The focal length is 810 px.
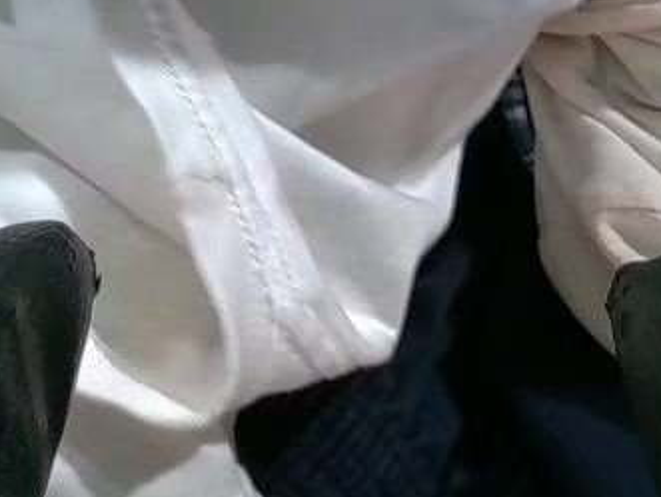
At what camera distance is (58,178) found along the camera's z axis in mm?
141

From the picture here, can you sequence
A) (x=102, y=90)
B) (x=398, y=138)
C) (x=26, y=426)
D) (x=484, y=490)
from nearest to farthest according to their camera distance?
(x=26, y=426) → (x=102, y=90) → (x=398, y=138) → (x=484, y=490)

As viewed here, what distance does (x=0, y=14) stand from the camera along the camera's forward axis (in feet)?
0.450

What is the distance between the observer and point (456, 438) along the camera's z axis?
0.717 feet

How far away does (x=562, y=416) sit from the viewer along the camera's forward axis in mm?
200

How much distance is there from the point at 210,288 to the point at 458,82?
0.235 ft

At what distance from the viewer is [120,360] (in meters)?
0.142

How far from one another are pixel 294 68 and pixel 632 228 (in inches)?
3.48

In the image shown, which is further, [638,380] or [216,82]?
[216,82]

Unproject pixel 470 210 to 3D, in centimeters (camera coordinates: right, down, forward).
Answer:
(3.8, -1.0, 22.5)

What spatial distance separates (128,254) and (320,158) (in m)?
0.041

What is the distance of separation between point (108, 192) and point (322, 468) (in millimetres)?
92

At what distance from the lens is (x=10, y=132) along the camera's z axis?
0.463 feet

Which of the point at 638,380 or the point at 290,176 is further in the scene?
the point at 290,176

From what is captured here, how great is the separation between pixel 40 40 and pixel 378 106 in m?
0.066

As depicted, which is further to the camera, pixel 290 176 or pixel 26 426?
pixel 290 176

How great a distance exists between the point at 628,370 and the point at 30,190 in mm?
101

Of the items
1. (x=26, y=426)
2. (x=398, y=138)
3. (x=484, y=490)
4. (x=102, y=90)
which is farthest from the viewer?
(x=484, y=490)

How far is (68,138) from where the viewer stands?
0.139m

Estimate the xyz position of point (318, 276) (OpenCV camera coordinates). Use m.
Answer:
(-0.002, 0.006, 0.156)

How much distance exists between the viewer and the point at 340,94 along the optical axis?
15.0cm

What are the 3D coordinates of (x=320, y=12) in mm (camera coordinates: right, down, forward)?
(-2, -41, 139)

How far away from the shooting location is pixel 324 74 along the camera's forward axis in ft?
0.482
